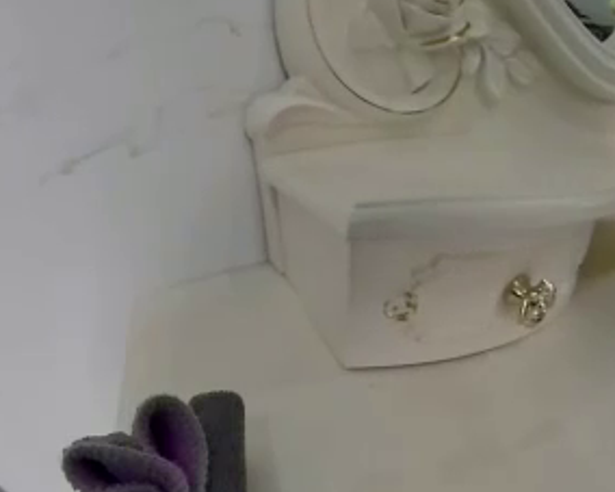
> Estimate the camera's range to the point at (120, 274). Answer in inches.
9.7 in
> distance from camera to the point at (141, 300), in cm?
25.4 cm
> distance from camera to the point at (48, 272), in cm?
22.0 cm
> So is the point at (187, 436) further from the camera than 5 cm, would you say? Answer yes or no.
yes
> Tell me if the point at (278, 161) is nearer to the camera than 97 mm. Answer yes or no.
no
